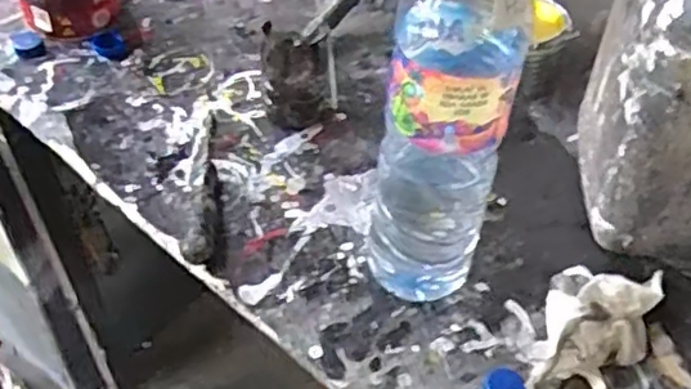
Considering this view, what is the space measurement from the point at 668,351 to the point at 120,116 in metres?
0.536

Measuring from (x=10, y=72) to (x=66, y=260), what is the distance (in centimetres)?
37.6

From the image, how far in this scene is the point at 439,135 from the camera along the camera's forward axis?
0.503m

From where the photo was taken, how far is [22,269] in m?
1.240

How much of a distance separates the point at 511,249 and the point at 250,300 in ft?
0.762

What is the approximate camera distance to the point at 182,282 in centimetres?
121.0

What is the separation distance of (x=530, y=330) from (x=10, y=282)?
98.6cm

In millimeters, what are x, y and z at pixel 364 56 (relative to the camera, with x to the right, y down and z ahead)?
(21, -152, 848)

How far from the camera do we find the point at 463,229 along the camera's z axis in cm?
60.8

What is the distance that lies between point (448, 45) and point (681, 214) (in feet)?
0.780

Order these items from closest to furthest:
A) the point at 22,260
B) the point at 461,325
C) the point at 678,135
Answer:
the point at 678,135 → the point at 461,325 → the point at 22,260

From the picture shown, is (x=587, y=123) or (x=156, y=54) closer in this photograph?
(x=587, y=123)

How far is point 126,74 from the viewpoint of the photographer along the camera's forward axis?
2.648 feet

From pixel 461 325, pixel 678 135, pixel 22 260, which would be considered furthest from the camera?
pixel 22 260

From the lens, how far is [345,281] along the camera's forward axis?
2.131 ft

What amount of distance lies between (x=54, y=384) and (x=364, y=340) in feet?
3.770

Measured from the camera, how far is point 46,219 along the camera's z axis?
103.8cm

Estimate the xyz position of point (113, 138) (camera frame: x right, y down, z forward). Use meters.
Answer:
(-0.219, -0.053, 0.736)

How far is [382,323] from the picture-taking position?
62.2 cm

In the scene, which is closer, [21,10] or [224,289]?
[224,289]

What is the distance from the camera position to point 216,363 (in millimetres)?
1604

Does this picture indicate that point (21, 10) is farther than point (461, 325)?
Yes

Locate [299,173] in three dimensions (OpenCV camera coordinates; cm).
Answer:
(-4.4, -2.0, 73.6)
